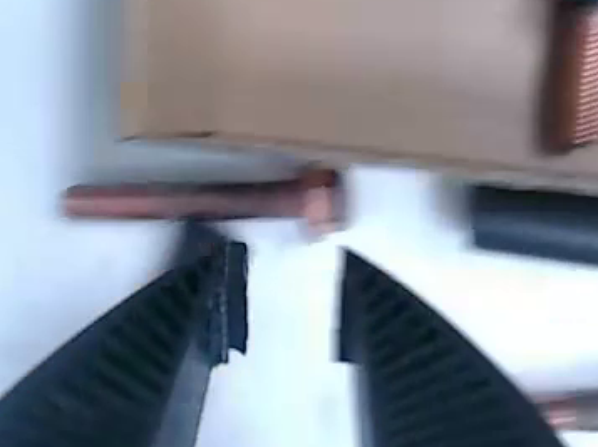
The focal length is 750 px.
The spot at pixel (508, 409) and the spot at pixel (561, 288) differ in depth, and the closer of them is the spot at pixel (508, 409).
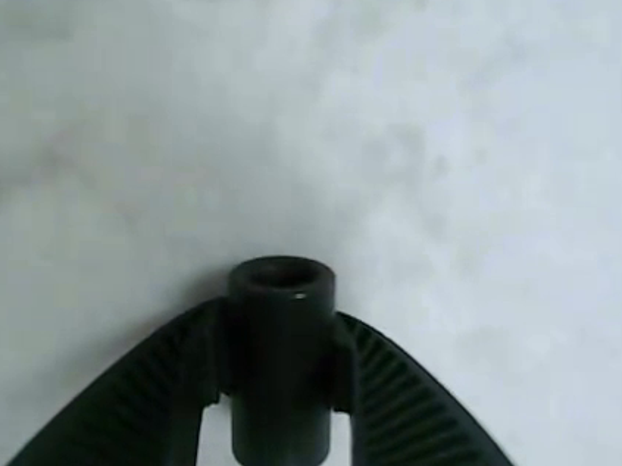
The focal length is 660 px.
The spot at pixel (480, 41) and the spot at pixel (105, 447) differ in depth, and the closer of them is the spot at pixel (105, 447).
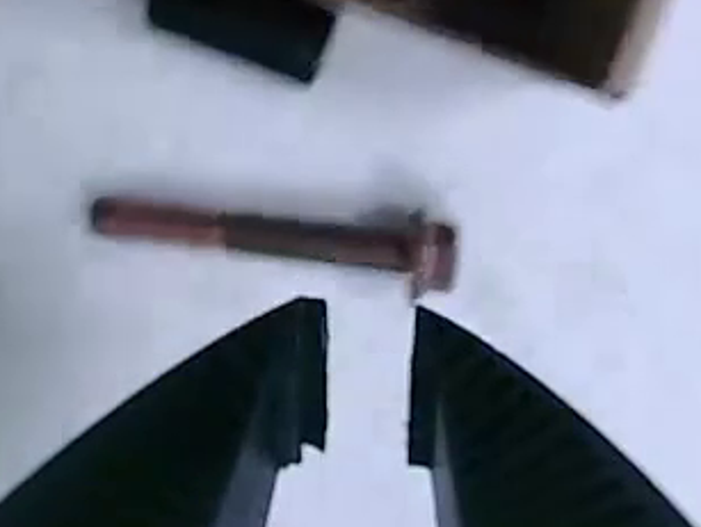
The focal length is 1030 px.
The spot at pixel (556, 249) and the spot at pixel (464, 432) differ in depth, and the closer of them is the spot at pixel (464, 432).
